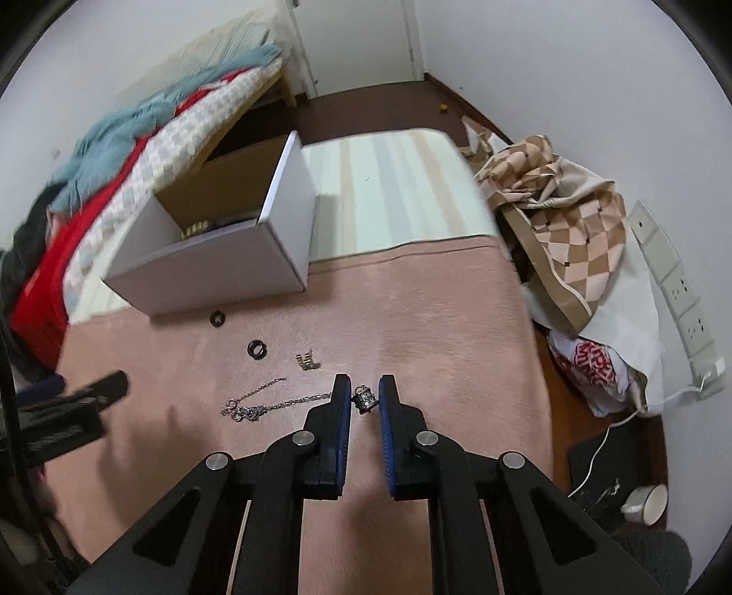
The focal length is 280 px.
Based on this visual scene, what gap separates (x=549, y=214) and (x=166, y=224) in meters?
0.71

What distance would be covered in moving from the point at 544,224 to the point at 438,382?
579mm

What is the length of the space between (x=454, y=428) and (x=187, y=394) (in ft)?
0.61

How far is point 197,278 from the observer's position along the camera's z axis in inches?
7.11

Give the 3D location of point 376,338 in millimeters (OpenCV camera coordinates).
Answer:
(7, 17, 175)

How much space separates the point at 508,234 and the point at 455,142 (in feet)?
2.64

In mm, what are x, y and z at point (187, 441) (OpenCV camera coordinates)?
(-127, 94, 158)

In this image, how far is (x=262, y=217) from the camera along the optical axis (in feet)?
0.47

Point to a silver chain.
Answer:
[265,403]

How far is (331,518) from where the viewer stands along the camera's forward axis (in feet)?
0.41

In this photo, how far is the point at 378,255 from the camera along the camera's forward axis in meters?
0.21

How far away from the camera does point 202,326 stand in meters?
0.20

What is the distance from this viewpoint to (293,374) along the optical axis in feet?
0.56

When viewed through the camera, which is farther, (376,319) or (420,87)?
(420,87)

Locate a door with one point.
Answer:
(361, 41)

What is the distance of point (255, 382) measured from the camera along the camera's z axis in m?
0.17

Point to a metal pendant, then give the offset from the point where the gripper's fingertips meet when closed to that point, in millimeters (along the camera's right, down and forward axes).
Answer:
(366, 399), offset (0, 4, -4)

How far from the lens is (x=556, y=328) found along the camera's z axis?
0.50 metres

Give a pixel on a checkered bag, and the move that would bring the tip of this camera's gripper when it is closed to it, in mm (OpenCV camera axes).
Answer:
(567,228), offset (447, -217, 354)

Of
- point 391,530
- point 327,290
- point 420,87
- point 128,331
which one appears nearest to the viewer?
point 391,530
